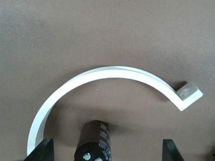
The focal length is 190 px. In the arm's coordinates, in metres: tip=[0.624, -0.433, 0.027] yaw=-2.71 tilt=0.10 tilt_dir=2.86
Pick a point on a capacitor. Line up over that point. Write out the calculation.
Capacitor: at (94, 148)
Spot straight below the gripper: (108, 151)
Gap right in the image ≈ -0.011 m
Gap up in the image ≈ 0.010 m
Image right, in the arm's axes = (cos(yaw), sin(yaw)) = (cos(-2.71), sin(-2.71)) = (-0.908, -0.418)
Image up, in the arm's axes = (-sin(yaw), cos(yaw)) = (0.418, -0.908)
Move = gap right × image right + gap up × image up = -0.011 × (-0.908, -0.418) + 0.010 × (0.418, -0.908) = (0.014, -0.004) m
Goal = tip + move = (0.624, -0.433) + (0.014, -0.004) = (0.638, -0.437) m
Distance to move = √(0.014² + (-0.004)²) = 0.015 m
Lined up to begin with (within 0.02 m)? 0.015 < 0.02, so yes
